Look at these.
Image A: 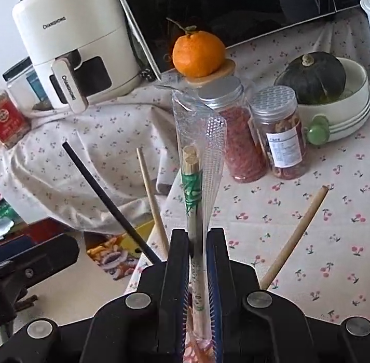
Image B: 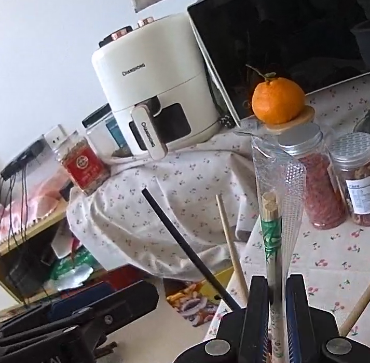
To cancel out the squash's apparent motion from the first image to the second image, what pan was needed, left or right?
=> Right
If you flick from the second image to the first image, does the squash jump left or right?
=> Left
